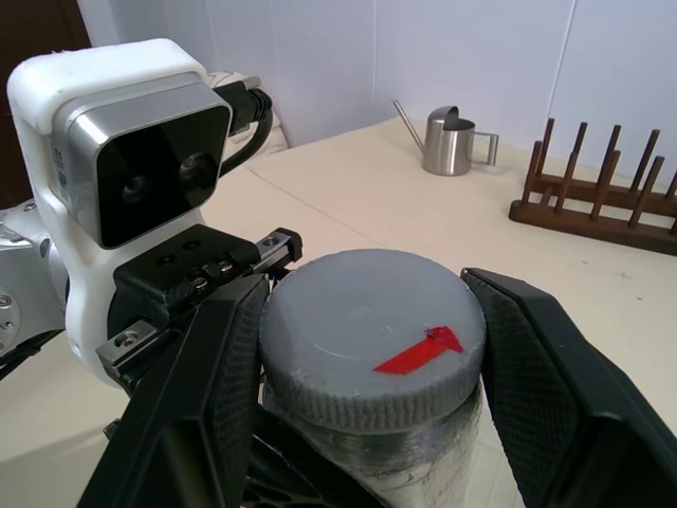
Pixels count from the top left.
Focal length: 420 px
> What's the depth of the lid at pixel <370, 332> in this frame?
8.3 cm from the camera.
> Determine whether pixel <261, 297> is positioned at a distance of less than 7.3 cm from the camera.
no
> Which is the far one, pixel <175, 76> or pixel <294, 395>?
Pixel <175, 76> is deeper.
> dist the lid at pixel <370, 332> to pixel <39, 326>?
Somewhere around 16.2 cm.
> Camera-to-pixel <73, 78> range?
Depth: 9.8 cm.
